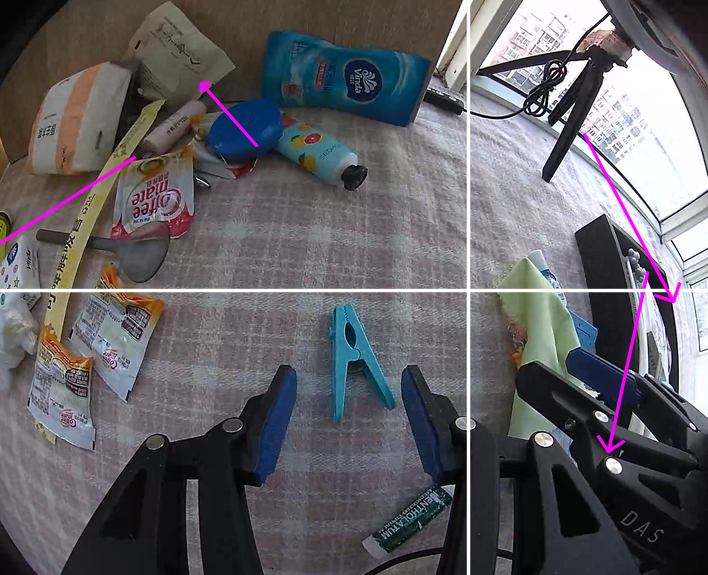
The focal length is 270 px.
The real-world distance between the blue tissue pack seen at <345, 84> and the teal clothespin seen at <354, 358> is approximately 7.5 inches.
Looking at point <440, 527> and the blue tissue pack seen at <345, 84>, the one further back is the blue tissue pack seen at <345, 84>.
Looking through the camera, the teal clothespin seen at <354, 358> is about 4.8 inches away.
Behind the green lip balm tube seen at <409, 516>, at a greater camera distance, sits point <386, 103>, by 3.2 inches.
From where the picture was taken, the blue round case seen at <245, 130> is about 5.6 inches away.
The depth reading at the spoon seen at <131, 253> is 4.7 inches.
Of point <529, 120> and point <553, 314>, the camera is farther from point <529, 120>.
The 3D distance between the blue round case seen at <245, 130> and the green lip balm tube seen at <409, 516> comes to 9.4 inches.
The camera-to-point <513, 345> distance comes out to 6.2 inches.
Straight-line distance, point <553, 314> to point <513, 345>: 1.4 inches.
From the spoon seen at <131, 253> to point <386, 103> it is 8.2 inches.
